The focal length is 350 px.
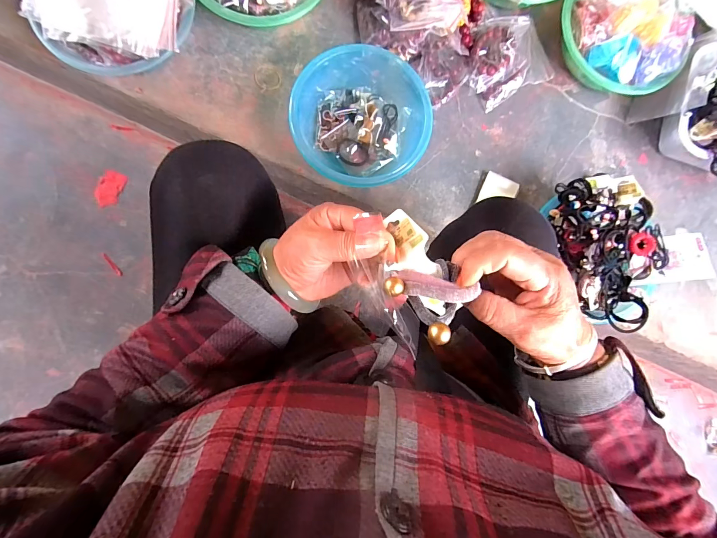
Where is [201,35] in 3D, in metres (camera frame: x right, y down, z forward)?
(-0.272, -0.403, 0.599)

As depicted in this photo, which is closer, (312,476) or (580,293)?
(312,476)

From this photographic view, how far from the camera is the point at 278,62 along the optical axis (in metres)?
0.613

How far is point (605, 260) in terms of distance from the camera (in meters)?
0.527

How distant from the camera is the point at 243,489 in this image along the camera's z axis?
0.166 meters

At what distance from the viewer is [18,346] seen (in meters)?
0.721

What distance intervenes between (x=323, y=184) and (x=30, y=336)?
693mm

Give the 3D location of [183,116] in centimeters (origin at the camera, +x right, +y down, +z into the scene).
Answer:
(-30.2, -26.3, 59.6)

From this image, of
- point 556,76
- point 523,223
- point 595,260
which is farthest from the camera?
point 556,76

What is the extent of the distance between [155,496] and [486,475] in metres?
0.172

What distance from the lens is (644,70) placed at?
589 mm

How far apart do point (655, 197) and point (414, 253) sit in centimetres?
69.9

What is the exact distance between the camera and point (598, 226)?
529 mm

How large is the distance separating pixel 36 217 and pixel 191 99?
44.1 cm

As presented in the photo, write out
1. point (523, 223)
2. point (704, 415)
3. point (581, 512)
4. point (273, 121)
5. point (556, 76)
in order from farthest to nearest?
point (704, 415), point (556, 76), point (273, 121), point (523, 223), point (581, 512)

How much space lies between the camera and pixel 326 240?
266 mm

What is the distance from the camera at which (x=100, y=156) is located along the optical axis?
745 mm

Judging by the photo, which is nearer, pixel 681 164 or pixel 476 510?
pixel 476 510

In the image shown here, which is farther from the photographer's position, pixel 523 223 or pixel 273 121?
pixel 273 121

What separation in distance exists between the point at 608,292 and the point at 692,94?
0.385 m

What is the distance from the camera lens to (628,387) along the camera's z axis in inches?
10.18

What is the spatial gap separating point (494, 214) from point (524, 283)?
7.83 inches

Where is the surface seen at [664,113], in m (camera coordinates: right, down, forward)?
(0.561, -0.285, 0.635)
